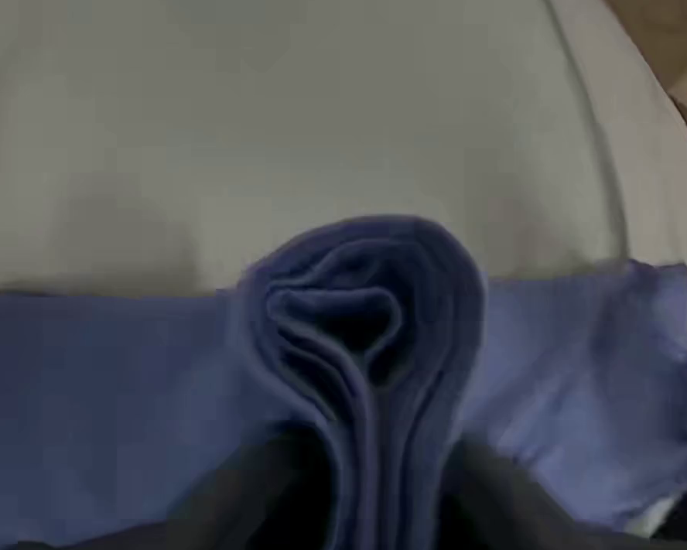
For this image, is the camera closer to the spot at [446, 72] or not, when compared with the spot at [341, 100]? no
For this image, is the camera closer to the spot at [468, 47] or not, when compared with the spot at [437, 180]? no
For this image, is the camera closer to the spot at [586, 108] or not, when compared with the spot at [76, 440]? no
Depth to the spot at [432, 25], please. Answer in centimetres. Just the number. 34.1
